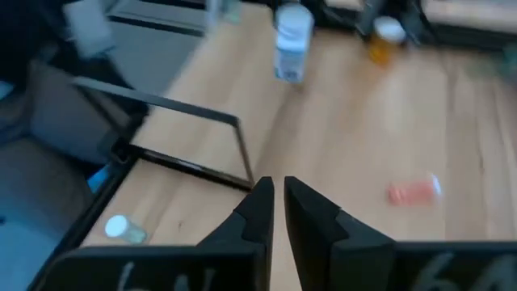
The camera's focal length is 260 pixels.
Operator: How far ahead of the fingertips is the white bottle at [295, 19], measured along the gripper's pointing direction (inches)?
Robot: 8.5 in.
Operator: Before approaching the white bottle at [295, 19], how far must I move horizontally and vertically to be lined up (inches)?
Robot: Right by 1.1 in, up by 3.2 in.
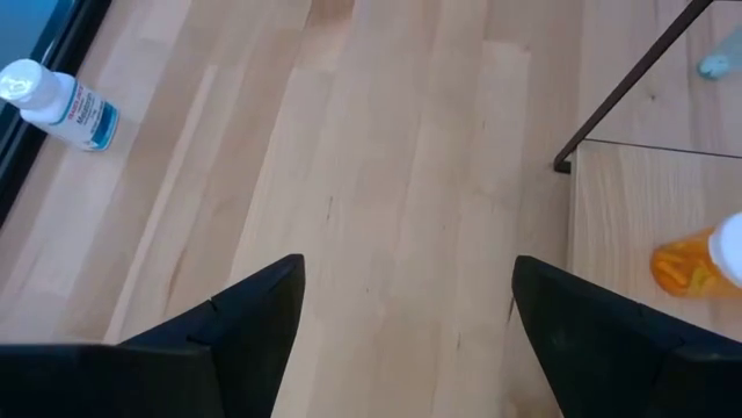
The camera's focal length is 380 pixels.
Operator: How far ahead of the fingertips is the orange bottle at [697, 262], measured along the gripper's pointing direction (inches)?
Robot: 3.9 in.
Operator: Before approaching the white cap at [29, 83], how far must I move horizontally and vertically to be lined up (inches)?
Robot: Left by 11.7 in, up by 2.0 in.
